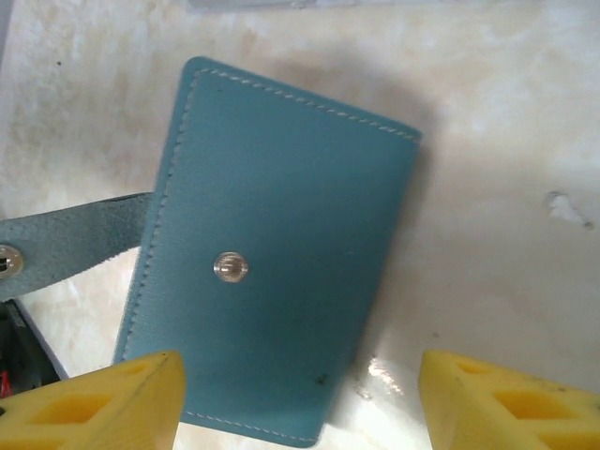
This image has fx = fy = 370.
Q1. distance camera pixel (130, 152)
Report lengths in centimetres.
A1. about 23.4 cm

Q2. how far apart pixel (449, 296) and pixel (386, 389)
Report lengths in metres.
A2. about 0.036 m

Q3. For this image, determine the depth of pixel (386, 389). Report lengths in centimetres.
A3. about 11.7 cm

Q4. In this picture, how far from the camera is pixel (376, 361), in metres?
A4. about 0.120 m

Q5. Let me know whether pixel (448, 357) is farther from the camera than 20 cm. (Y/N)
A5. N

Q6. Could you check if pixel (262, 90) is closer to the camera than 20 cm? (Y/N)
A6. Y

